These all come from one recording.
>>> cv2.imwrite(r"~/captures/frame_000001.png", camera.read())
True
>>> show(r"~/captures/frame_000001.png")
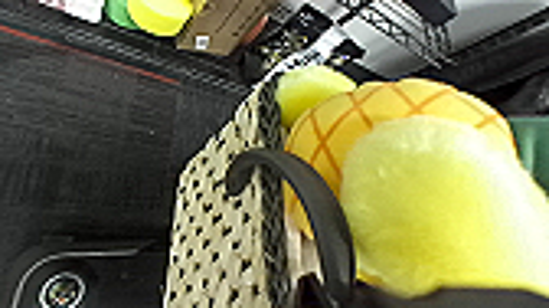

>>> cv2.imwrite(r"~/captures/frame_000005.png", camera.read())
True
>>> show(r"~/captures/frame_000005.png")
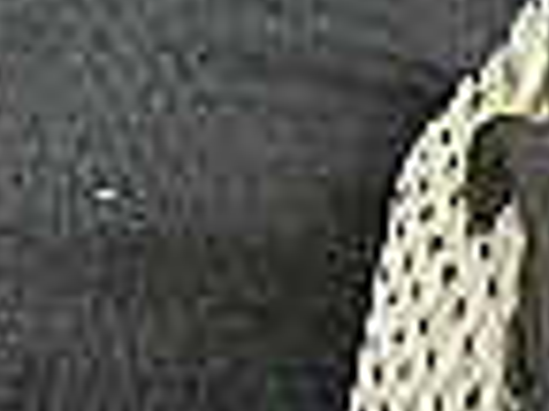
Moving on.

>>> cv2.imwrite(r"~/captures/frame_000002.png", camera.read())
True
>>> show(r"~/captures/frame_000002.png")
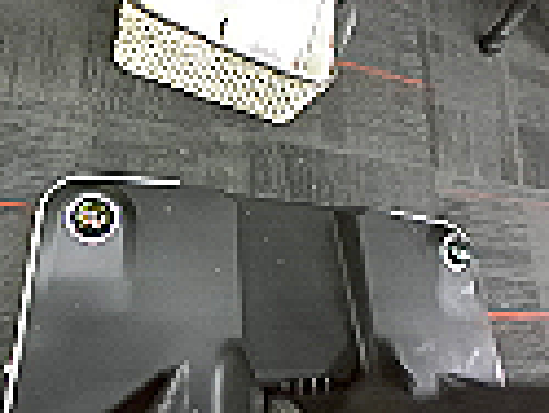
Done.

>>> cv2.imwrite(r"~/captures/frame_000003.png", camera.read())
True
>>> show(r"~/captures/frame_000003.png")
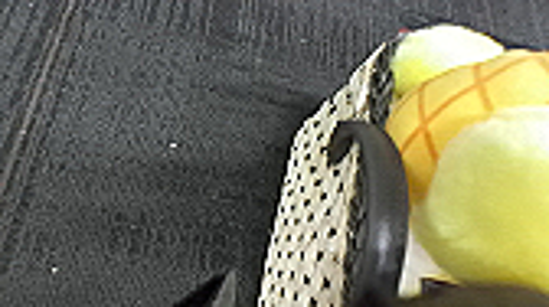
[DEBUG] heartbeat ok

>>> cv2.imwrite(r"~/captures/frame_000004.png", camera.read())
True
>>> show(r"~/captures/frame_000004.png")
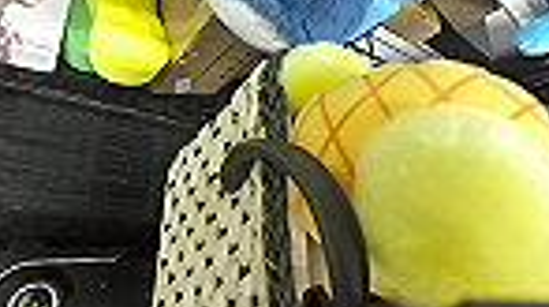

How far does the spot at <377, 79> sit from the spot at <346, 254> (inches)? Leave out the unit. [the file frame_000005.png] 3.8
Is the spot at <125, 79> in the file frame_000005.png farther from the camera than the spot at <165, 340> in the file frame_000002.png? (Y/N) N
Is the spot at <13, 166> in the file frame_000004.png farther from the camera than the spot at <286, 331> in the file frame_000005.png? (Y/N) Y
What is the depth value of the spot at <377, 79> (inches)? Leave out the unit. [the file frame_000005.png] 13.9
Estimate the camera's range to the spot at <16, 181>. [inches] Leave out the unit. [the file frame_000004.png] 25.6
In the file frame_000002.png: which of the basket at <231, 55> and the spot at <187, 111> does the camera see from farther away spot at <187, 111>
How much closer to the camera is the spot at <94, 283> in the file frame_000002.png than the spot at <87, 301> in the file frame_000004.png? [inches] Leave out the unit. 10.5
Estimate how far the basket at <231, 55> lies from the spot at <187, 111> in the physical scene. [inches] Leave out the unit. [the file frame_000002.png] 6.6
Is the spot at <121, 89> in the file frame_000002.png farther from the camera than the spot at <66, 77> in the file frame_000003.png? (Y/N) Y
